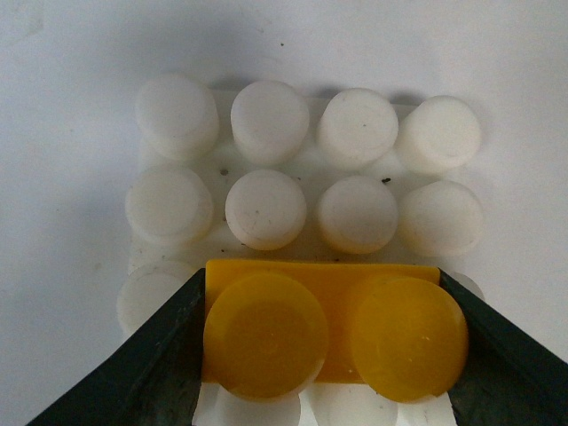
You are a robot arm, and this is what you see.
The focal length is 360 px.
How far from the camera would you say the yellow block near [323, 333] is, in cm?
7.4
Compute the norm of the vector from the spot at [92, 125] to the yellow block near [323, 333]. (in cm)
11.9
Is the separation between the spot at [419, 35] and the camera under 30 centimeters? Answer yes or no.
Yes
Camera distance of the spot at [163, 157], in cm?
12.9
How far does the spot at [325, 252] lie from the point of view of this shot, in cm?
12.7
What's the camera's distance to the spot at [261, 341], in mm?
71
